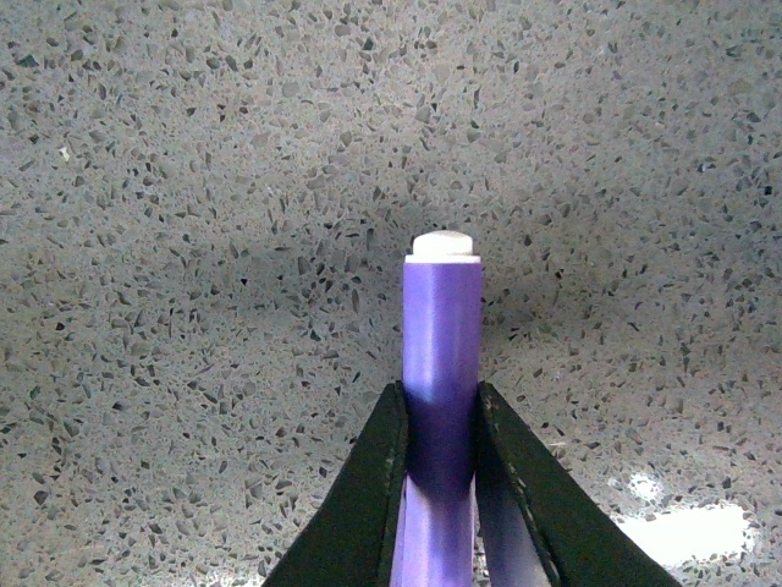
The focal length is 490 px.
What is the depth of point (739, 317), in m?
0.115
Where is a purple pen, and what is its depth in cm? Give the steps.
Pixel: (444, 275)
Edge pixels: (408, 408), (472, 410)
Apparent size = √((472 − 408)² + (410 − 408)²) = 64 px
True size ≈ 1.2 cm
Depth = focal length × true size ÷ apparent size = 490 × 1.2 ÷ 64 = 9.2 cm
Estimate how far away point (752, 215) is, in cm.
11.3
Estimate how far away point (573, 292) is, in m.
0.112
